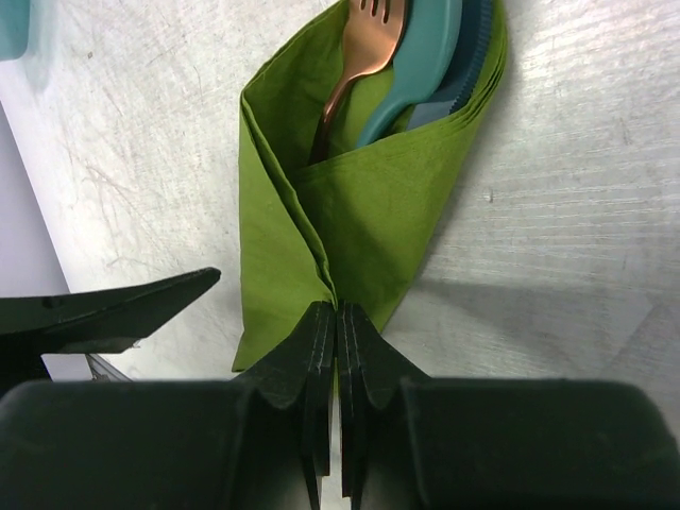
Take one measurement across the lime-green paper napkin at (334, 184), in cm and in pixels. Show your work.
Real span: about 7.2 cm
Opposite edges: (241, 182), (452, 187)
Span in pixels = sqrt((452 - 241)^2 + (187 - 182)^2) = 211 px
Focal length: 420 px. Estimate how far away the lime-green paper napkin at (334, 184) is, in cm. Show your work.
Depth = focal length * real span / span in pixels = 420 * 7.2 / 211 = 14.3 cm
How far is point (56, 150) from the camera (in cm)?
46.4
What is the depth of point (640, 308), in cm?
11.1
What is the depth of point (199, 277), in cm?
22.8
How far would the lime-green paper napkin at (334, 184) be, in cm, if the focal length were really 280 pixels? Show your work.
Depth = focal length * real span / span in pixels = 280 * 7.2 / 211 = 9.6 cm
